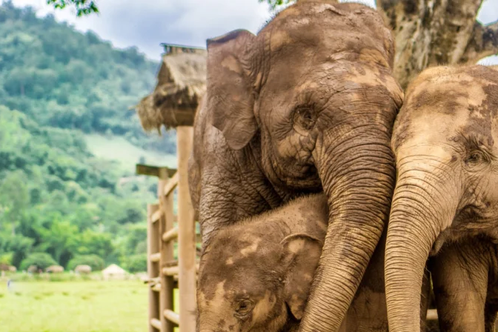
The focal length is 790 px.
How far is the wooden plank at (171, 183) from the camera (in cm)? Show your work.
Edges: (178, 174), (164, 194)
Physical span: about 29.9 cm
Apparent span = sqrt((178 - 164)^2 + (194 - 174)^2) = 24 px
Distance = focal length * physical span / apparent span = 790 * 29.9 / 24 = 984.2 cm
